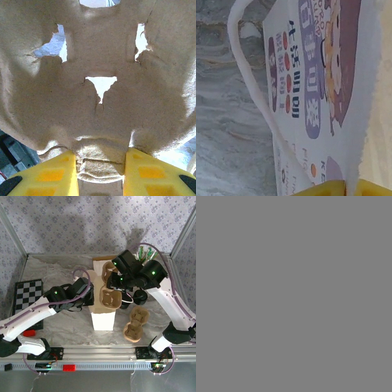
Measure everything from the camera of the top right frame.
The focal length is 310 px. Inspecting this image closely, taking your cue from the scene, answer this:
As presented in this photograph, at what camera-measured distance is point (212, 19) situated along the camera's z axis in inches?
13.03

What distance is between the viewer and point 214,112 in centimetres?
32.7

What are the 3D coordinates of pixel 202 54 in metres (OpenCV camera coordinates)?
(-0.092, -0.045, 0.327)

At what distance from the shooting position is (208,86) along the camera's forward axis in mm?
327

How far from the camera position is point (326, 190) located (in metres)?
0.082

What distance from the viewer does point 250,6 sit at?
1.112ft

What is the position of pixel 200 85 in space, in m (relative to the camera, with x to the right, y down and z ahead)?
(-0.093, -0.013, 0.325)

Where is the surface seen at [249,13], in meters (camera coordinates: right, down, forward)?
(-0.048, -0.092, 0.338)

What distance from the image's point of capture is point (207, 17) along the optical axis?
330 mm

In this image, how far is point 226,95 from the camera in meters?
0.330

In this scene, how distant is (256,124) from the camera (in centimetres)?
33.4

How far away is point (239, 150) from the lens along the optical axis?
0.330 meters
